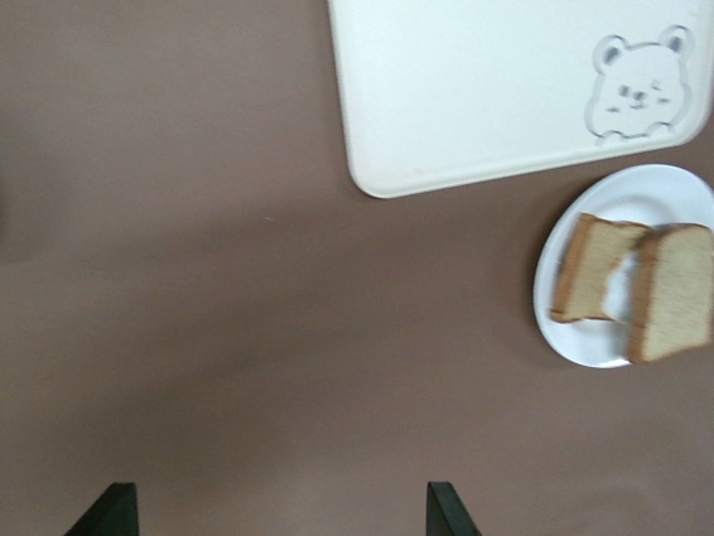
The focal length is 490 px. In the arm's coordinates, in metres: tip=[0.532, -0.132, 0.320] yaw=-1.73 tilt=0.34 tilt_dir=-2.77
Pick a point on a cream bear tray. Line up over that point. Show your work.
Cream bear tray: at (466, 91)
Going straight down, the gripper lands at: (240, 251)
Error right in the picture ≈ 0.216 m
Error up in the picture ≈ 0.135 m
Picture right, in the arm's axes = (cos(yaw), sin(yaw)) = (cos(-1.73), sin(-1.73)) = (-0.159, -0.987)
Picture up, in the arm's axes = (-sin(yaw), cos(yaw)) = (0.987, -0.159)
Move = error right · picture right + error up · picture up = 0.216 · (-0.159, -0.987) + 0.135 · (0.987, -0.159) = (0.099, -0.235) m
Goal = tip + move = (0.532, -0.132) + (0.099, -0.235) = (0.631, -0.367) m
Distance to move = √(0.099² + (-0.235)²) = 0.255 m
Lined up to begin with (within 0.02 m)? 0.255 ≥ 0.02, so no
